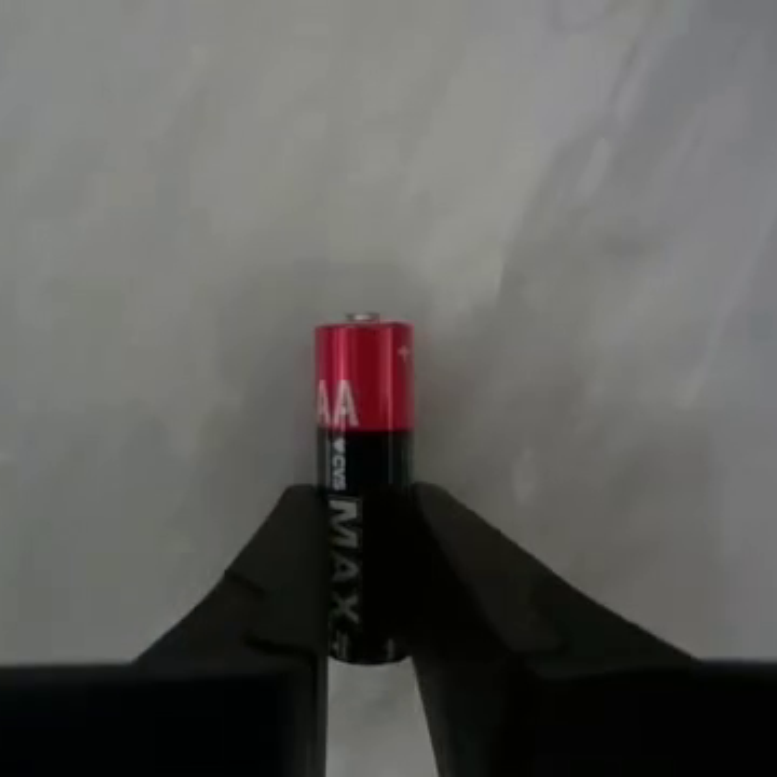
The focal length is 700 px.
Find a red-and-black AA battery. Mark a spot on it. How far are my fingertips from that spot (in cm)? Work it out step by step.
Where the fingertips would meet: pixel (363, 517), depth ≈ 11.0 cm
Red-and-black AA battery: pixel (363, 346), depth ≈ 9.6 cm
Ahead = object depth − fingertip depth = 9.6 − 11.0 = -1.4 cm
Right of the fingertips ≈ -0.1 cm
Down from the fingertips ≈ -2.6 cm
Straight-line distance = √(ahead² + right² + down²) = √((-1.4)² + (-0.1)² + (-2.6)²) = 3.0 cm
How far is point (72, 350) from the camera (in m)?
0.115
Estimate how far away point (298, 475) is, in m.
0.115
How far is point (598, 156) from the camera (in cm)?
11.2
